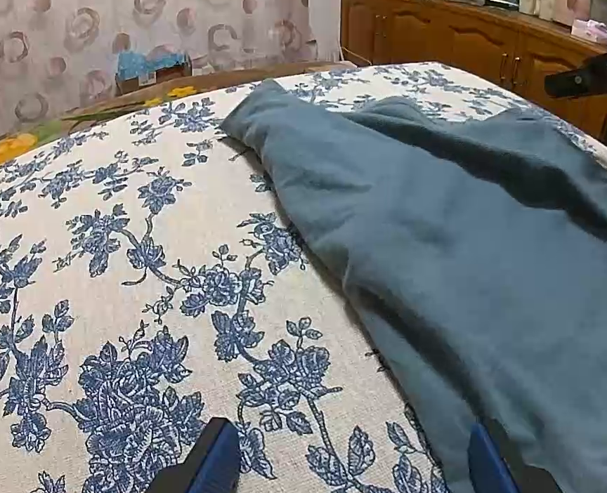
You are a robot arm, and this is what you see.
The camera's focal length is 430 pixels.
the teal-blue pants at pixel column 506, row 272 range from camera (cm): 16.3
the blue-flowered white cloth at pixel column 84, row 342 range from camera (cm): 15.0
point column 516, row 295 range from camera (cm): 15.3
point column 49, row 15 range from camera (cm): 140.2
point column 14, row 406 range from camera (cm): 12.7
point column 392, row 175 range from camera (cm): 20.7
